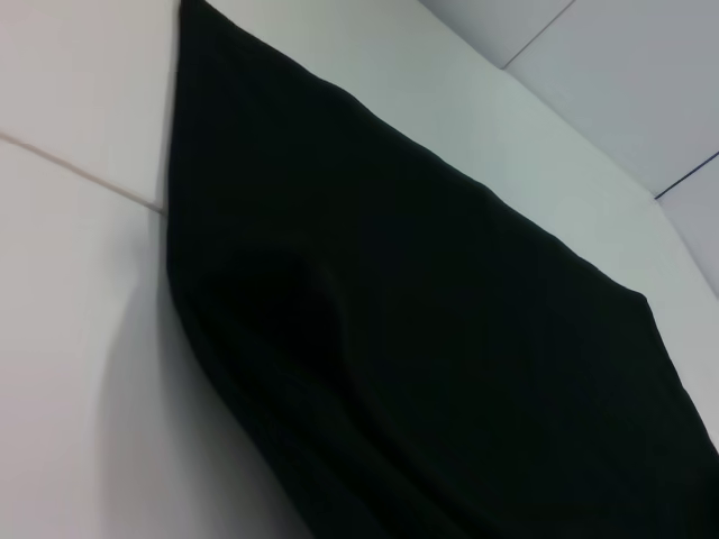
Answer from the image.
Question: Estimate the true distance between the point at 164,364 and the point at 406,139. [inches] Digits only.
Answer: 13.0

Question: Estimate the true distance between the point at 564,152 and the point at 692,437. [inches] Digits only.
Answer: 16.9

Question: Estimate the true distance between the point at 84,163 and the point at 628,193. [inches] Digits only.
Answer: 35.0

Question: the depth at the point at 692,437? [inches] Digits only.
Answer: 22.5

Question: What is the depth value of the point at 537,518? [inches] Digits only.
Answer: 13.7

